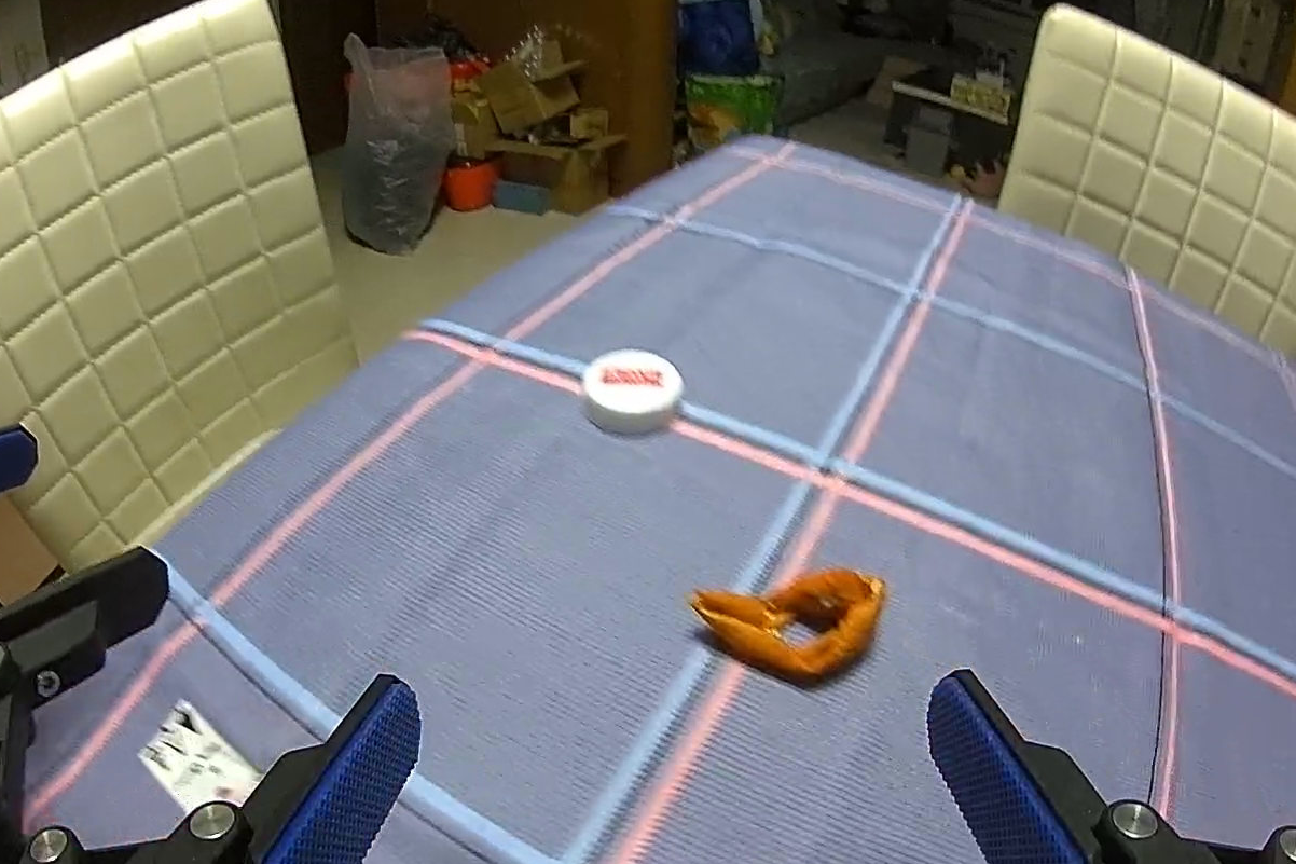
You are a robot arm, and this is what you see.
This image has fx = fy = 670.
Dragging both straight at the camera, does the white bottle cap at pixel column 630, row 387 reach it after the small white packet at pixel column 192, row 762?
yes
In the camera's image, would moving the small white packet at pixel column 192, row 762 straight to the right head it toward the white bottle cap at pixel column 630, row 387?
yes
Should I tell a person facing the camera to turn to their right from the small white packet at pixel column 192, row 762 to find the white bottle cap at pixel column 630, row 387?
no
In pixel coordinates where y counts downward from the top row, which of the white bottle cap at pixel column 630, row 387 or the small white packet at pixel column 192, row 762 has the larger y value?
the small white packet
